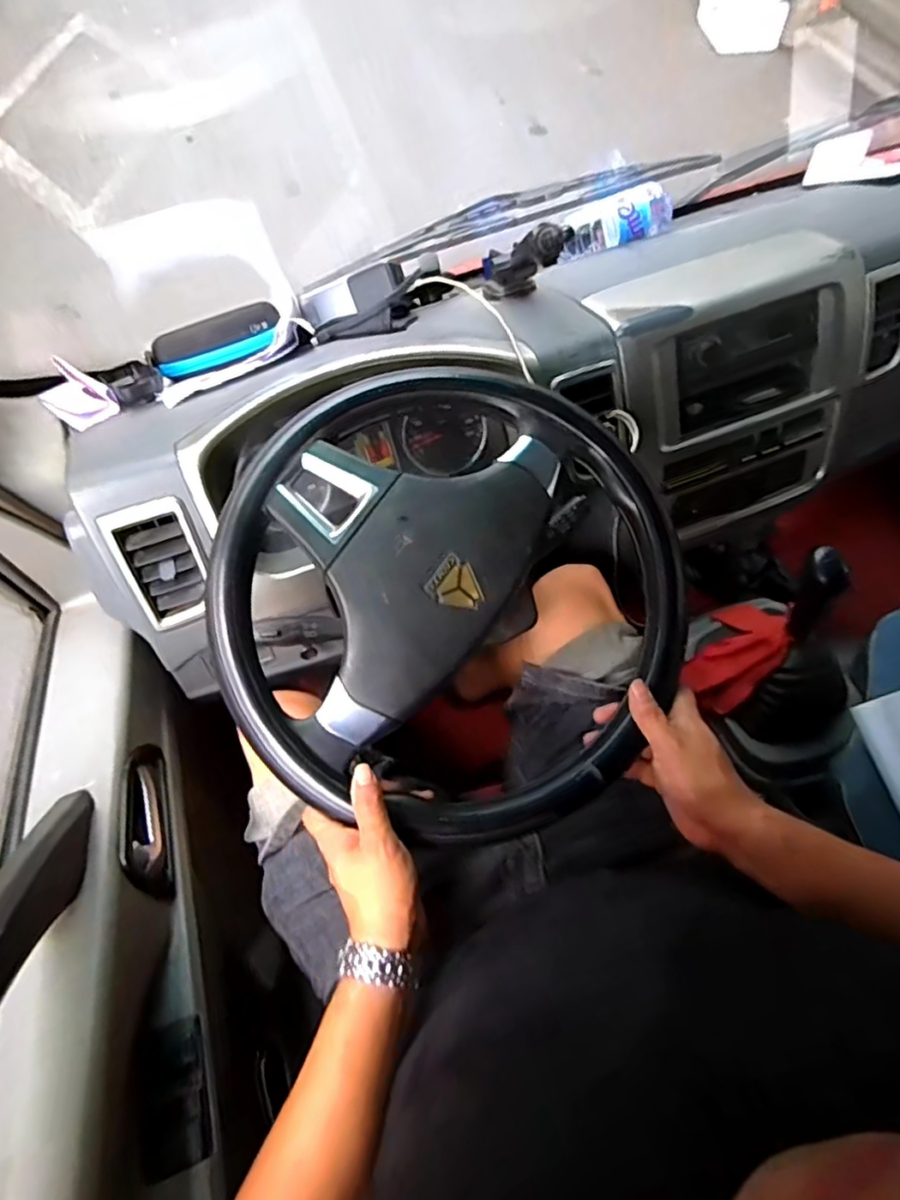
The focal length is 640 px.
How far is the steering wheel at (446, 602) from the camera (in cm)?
54.5
